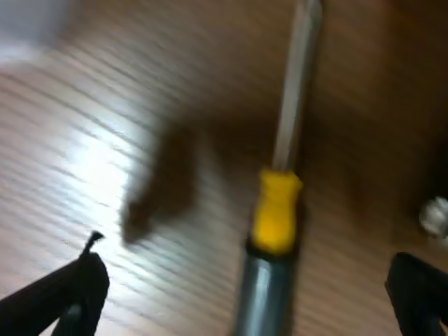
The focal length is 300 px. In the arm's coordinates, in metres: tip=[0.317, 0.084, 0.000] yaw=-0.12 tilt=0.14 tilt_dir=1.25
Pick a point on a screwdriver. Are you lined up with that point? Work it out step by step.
Screwdriver: pixel (276, 210)
Spot straight below the gripper: (244, 274)
Offset right in the image ~ 0.009 m
Offset up in the image ~ 0.022 m
Image right, in the arm's axes = (cos(yaw), sin(yaw)) = (cos(-0.12), sin(-0.12)) = (0.993, -0.120)
Image up, in the arm's axes = (-sin(yaw), cos(yaw)) = (0.120, 0.993)
Move = offset right * image right + offset up * image up = 0.009 * (0.993, -0.120) + 0.022 * (0.120, 0.993) = (0.012, 0.021) m
Goal = tip + move = (0.317, 0.084) + (0.012, 0.021) = (0.329, 0.105) m
Distance to move = sqrt(0.012**2 + 0.021**2) = 0.024 m
Lined up (within 0.02 m)? 0.024 >= 0.02, so no
